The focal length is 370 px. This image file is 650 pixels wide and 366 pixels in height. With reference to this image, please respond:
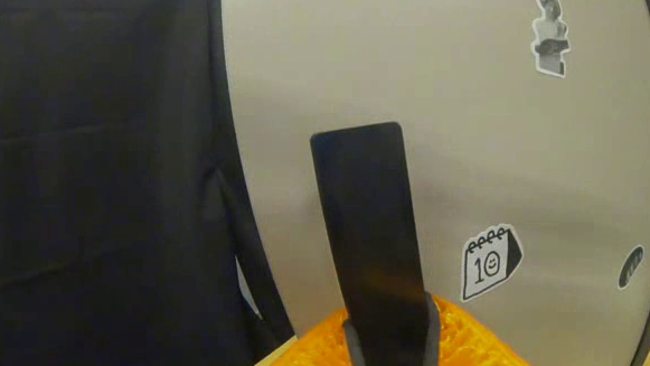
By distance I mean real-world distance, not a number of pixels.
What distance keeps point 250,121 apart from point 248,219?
78.5 centimetres

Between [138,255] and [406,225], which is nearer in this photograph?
[406,225]

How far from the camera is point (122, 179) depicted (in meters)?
0.827

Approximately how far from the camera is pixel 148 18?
742 mm

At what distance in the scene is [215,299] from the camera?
98.5 cm

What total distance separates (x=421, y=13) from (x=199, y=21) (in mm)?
892

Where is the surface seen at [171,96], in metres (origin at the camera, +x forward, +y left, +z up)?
(0.847, 0.413, 0.240)

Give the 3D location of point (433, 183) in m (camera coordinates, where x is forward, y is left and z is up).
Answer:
(0.161, -0.051, 0.000)

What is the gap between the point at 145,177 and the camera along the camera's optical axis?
0.871m

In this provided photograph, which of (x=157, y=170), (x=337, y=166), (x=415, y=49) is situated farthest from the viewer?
(x=157, y=170)

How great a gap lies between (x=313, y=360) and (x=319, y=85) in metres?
0.120

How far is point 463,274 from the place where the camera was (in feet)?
0.561

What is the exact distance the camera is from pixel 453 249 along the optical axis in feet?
0.553

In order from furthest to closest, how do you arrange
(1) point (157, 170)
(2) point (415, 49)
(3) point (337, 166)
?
(1) point (157, 170) > (2) point (415, 49) > (3) point (337, 166)

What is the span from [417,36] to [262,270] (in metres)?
0.862

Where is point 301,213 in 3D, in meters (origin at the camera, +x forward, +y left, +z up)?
(0.148, 0.010, -0.014)

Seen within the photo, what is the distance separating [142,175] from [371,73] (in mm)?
882

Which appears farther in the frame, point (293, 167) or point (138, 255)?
point (138, 255)

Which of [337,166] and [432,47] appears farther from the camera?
[432,47]

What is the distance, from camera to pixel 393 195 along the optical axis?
0.416 feet

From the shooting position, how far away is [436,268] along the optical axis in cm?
16.7

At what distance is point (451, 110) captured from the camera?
158 millimetres

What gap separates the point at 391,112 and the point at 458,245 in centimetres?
8.4
